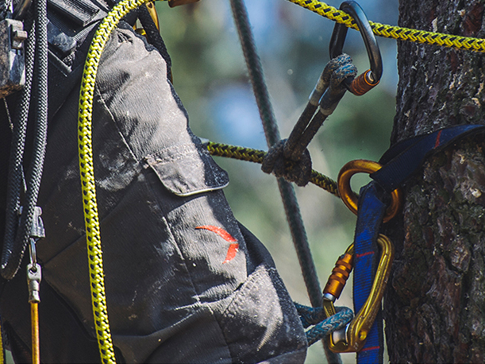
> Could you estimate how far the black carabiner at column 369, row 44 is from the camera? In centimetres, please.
approx. 117.0 cm
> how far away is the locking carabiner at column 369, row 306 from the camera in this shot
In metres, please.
approx. 1.181 m
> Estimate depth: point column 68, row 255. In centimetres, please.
approx. 116.2 cm
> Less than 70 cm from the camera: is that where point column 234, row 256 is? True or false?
false
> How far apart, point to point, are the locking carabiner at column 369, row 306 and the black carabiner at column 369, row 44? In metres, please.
approx. 0.225 m
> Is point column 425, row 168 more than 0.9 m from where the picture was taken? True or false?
true
